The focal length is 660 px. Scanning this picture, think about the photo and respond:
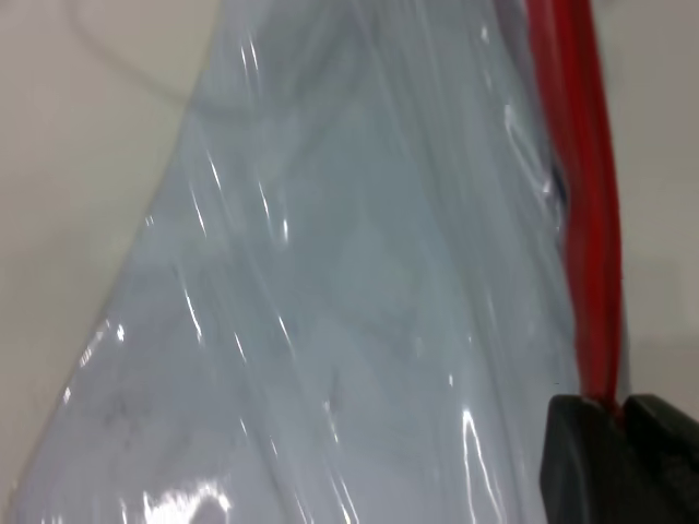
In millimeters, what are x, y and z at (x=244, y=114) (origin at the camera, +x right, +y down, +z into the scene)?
(-41, -63, 274)

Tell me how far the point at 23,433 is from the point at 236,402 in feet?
0.33

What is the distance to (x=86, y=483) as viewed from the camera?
27.1 centimetres

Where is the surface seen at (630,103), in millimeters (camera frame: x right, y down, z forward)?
(100, -57, 233)

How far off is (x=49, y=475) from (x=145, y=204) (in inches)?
4.68

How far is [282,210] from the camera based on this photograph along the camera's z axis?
26.2cm

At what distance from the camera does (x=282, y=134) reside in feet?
0.87

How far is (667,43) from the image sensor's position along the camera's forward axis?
0.764 feet

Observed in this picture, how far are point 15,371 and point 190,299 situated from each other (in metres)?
0.09

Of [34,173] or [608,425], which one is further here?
[34,173]

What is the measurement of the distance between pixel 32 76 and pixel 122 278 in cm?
11.1

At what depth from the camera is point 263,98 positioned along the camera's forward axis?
10.71 inches

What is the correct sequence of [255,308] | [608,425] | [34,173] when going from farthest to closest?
[34,173], [255,308], [608,425]

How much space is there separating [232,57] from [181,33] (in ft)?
0.10

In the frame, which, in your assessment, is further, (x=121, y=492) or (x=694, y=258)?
(x=121, y=492)

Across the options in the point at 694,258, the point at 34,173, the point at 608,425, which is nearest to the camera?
the point at 608,425

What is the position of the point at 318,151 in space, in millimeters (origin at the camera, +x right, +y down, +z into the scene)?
(-10, -46, 262)

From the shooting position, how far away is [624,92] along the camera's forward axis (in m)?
0.23

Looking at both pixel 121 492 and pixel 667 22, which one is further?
pixel 121 492

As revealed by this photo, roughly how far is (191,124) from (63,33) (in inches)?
3.36

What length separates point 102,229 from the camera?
0.940 feet

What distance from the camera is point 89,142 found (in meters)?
0.29

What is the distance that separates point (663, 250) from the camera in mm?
223
